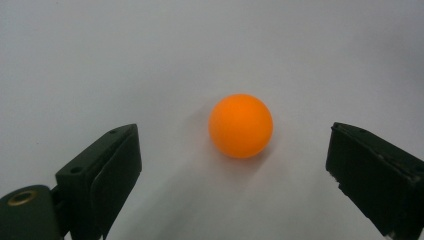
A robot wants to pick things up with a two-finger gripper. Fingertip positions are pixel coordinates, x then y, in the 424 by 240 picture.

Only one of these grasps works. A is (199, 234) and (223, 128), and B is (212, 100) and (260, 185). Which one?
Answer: B

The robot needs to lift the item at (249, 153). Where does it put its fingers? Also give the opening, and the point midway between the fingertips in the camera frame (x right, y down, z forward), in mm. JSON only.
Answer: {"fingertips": [[193, 121], [279, 156]], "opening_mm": 62, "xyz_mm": [15, 12, 145]}

